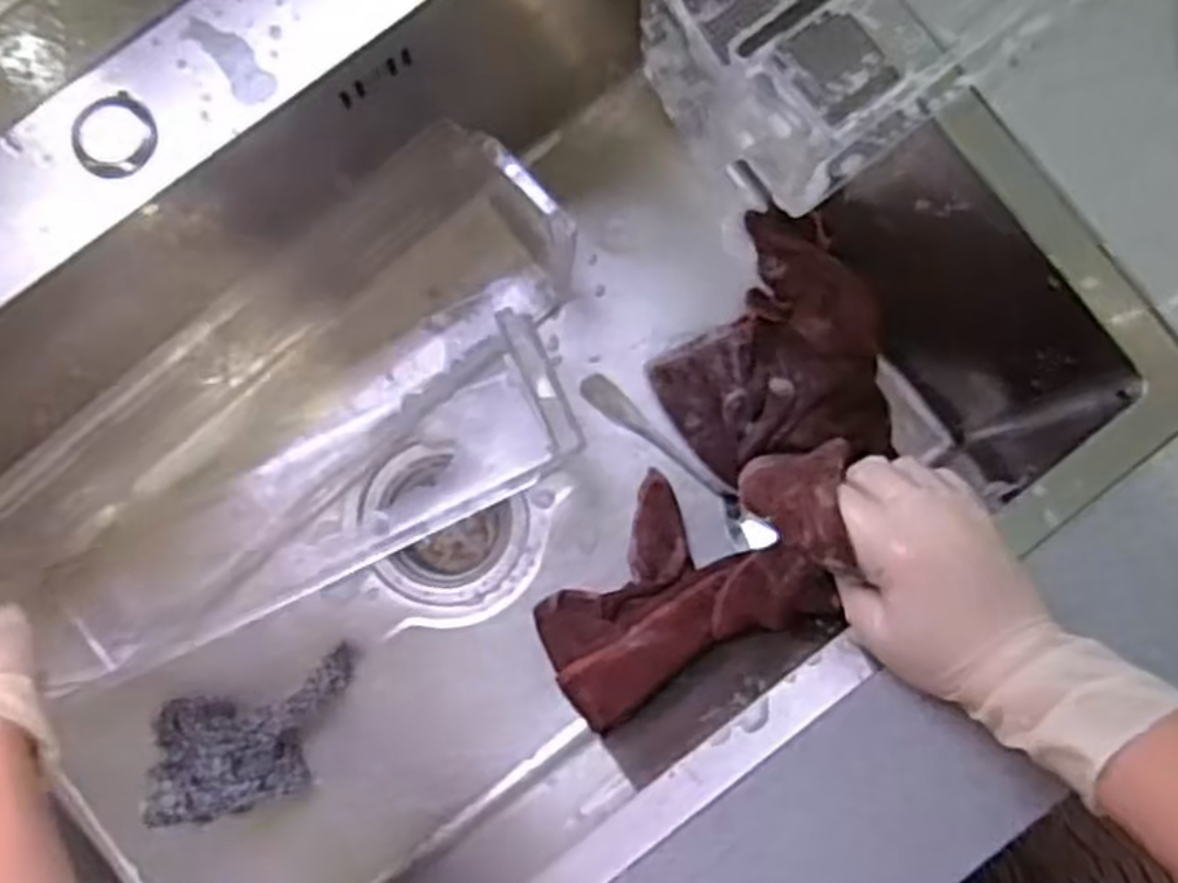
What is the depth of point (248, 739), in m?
0.622
